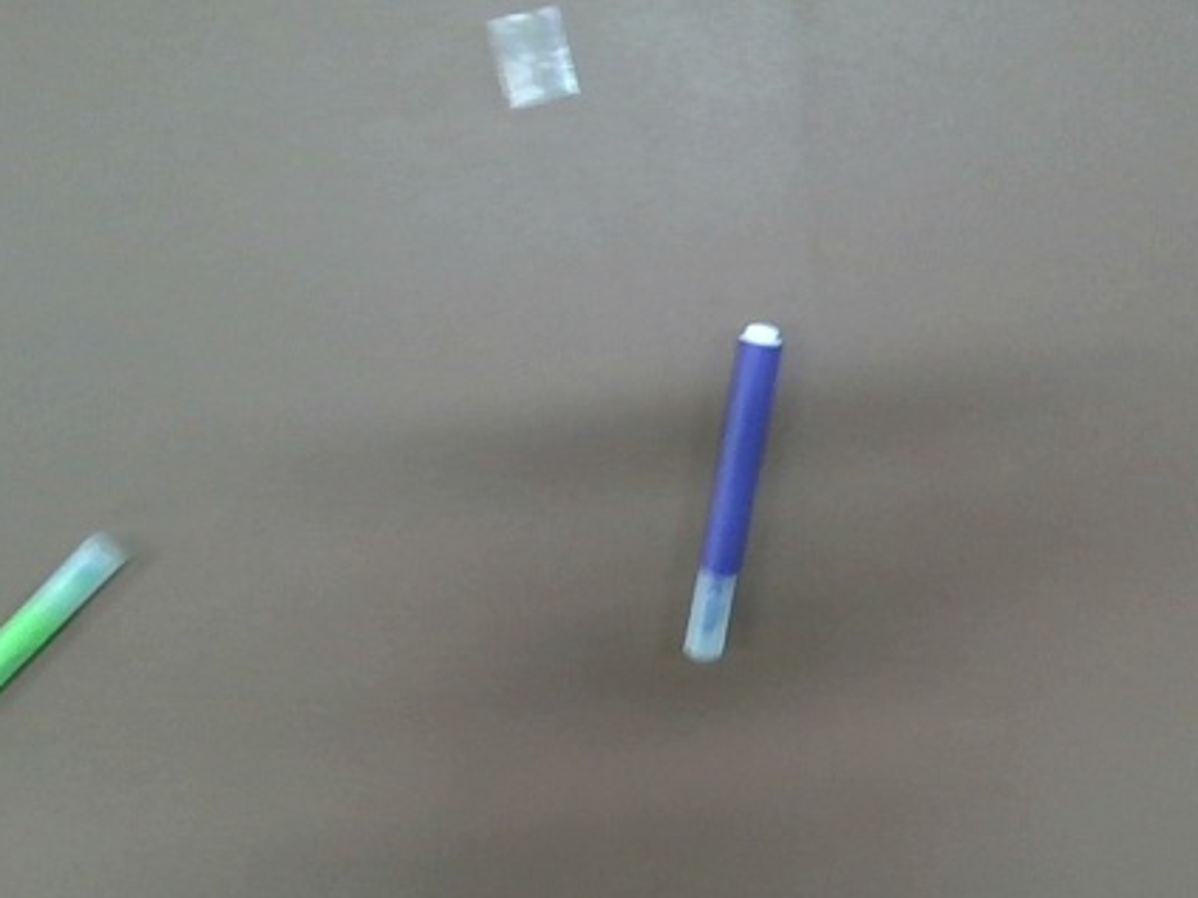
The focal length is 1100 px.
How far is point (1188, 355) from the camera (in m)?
0.416
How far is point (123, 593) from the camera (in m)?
0.437
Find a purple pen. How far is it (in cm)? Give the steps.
Pixel: (734, 494)
Opposite edges: (704, 660), (764, 325)
Size in the image = √((764 - 704)² + (660 - 325)²) = 340 px
True size ≈ 13.5 cm
Depth = focal length × true size / size in the image = 1100 × 13.5 / 340 = 43.7 cm
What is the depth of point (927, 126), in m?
0.390
